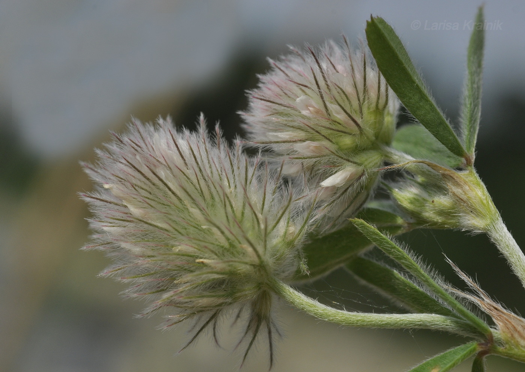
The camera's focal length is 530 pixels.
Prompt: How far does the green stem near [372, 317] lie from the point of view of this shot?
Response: The camera is 0.03 m from the green stem near [372, 317].

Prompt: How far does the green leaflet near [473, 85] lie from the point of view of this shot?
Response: The camera is 0.04 m from the green leaflet near [473, 85].

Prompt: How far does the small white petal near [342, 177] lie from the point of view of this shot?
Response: The camera is 0.04 m from the small white petal near [342, 177].

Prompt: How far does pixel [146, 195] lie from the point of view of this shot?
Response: The camera is 0.03 m from pixel [146, 195].

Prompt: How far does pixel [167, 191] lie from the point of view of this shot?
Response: The camera is 0.03 m from pixel [167, 191].

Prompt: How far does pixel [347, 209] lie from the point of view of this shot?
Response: The camera is 0.04 m from pixel [347, 209].

